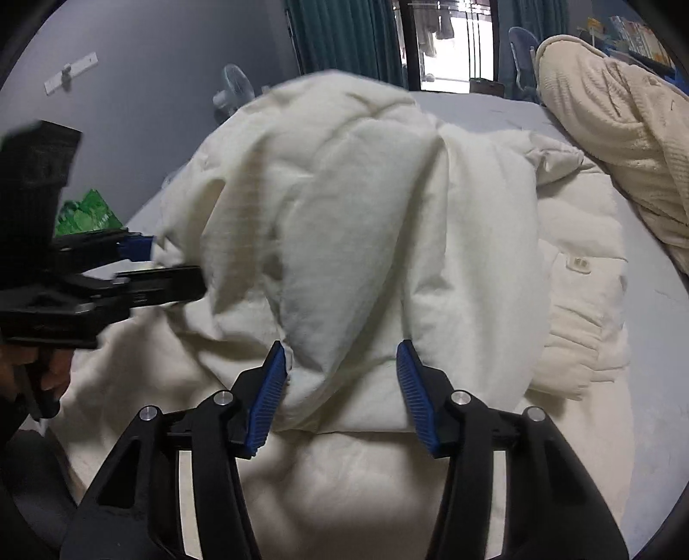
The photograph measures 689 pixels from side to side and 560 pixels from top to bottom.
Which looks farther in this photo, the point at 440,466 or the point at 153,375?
the point at 153,375

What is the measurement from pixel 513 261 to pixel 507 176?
0.069 metres

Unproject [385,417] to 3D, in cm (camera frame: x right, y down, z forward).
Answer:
(1.9, 6.3, 11.1)

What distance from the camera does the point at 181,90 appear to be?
107.7cm

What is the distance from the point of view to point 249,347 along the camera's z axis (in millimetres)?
134

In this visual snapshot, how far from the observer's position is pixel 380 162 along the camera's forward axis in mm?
112

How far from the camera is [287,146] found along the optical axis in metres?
0.113

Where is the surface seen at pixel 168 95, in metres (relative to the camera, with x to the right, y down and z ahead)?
(-1.050, -1.112, 1.011)

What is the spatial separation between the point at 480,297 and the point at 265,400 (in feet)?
0.366

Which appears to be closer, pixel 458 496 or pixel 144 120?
pixel 458 496

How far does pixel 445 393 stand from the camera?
0.079 metres

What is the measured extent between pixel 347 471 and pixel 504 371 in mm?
96

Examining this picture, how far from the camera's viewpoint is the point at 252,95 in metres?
1.352

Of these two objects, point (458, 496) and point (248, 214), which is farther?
point (248, 214)

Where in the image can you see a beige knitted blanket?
(616,125)

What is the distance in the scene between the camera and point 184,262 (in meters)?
0.135

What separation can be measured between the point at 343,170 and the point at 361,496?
6.16 inches

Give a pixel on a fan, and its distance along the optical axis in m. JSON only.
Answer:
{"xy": [235, 86], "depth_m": 1.221}

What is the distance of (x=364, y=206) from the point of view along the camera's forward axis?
109 millimetres
